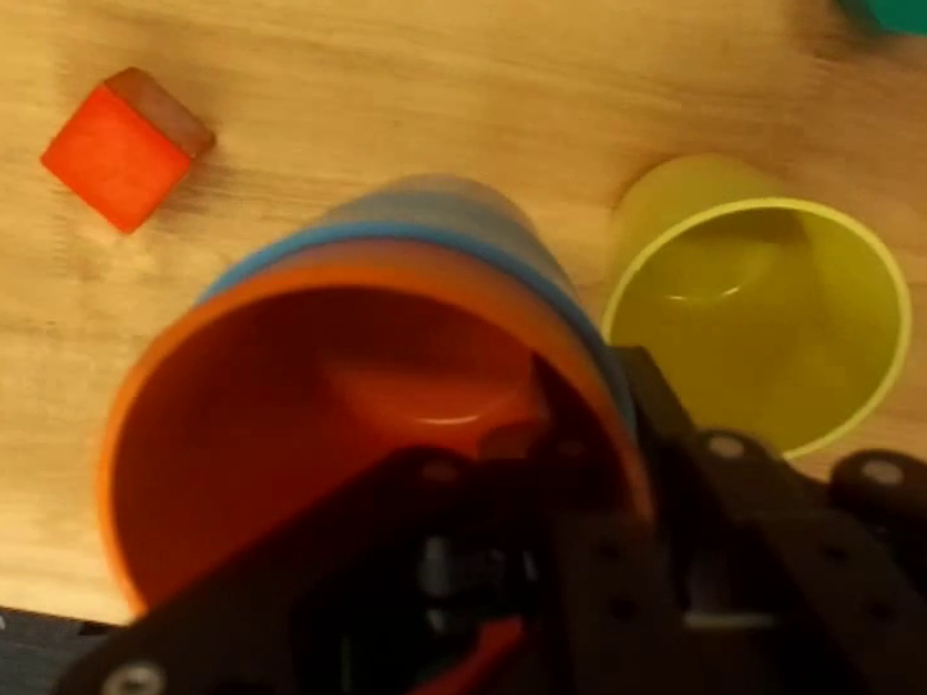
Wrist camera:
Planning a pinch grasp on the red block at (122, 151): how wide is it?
0.037 meters
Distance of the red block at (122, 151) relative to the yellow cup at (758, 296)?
0.213 meters
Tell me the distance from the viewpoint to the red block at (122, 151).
0.298 meters
